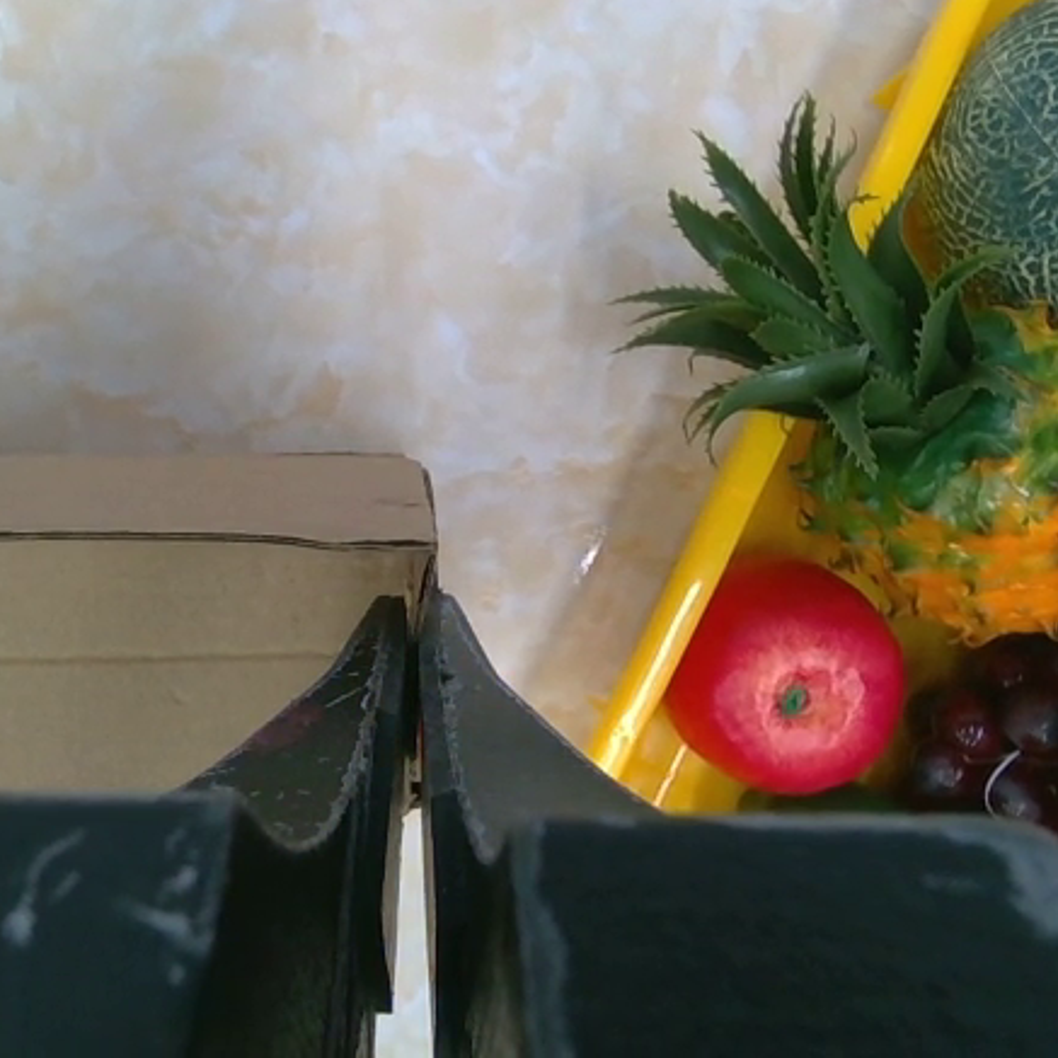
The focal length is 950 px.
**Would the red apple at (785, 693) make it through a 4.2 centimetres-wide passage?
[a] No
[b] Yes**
a

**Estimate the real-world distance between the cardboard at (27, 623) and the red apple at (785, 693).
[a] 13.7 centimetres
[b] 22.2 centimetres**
b

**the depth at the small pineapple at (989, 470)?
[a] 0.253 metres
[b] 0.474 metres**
a

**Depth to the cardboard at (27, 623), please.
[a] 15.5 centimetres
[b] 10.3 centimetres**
a

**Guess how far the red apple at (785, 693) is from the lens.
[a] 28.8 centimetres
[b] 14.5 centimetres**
a

